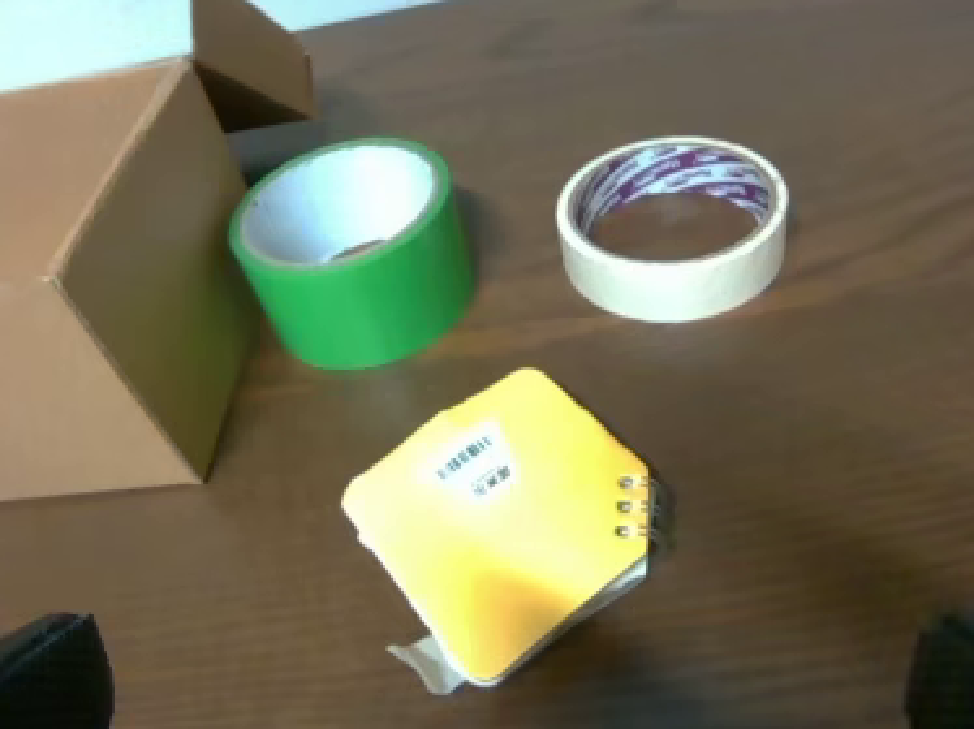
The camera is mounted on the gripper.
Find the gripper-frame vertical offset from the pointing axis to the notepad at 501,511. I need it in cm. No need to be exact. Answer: You'd move 7 cm down.
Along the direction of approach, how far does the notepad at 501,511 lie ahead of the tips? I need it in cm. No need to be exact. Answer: About 14 cm along the axis.
